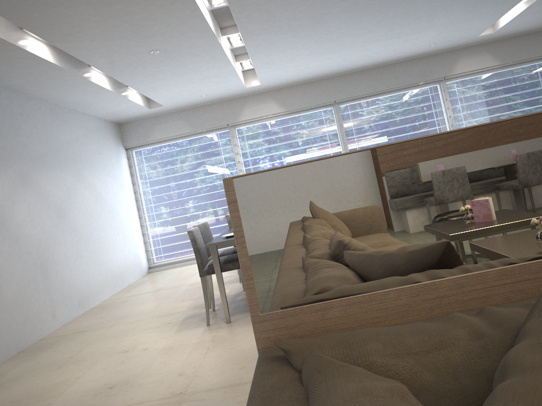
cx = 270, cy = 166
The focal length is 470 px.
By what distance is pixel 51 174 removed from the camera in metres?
5.28

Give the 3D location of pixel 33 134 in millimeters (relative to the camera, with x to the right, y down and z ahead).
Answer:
(-2582, -350, 5078)

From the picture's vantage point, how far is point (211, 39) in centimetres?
460

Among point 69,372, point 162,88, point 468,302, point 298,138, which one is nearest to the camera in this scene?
point 468,302

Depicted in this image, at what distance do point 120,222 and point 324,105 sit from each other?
144 inches

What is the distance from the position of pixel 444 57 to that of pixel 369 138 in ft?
5.70

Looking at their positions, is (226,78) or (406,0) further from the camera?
(226,78)

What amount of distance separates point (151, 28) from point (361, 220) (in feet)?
11.3

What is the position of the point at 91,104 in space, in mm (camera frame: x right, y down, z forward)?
(-2346, -803, 6126)

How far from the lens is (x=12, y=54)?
3.93 meters

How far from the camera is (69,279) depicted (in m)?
5.19

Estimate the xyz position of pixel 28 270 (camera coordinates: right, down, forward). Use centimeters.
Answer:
(-233, 101, 449)

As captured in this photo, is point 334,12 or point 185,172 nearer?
point 334,12

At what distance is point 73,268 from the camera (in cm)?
532

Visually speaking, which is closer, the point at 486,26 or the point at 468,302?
the point at 468,302

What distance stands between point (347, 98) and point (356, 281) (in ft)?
22.0

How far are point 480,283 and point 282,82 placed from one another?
632 cm

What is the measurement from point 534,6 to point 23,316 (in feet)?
22.0

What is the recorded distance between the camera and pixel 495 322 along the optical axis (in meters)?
0.82

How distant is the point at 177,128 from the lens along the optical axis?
7672 mm

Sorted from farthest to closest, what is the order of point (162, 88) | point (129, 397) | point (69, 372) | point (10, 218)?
point (162, 88) > point (10, 218) > point (69, 372) > point (129, 397)

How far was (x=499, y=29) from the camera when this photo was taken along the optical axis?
671cm

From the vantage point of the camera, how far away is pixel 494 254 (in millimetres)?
1043
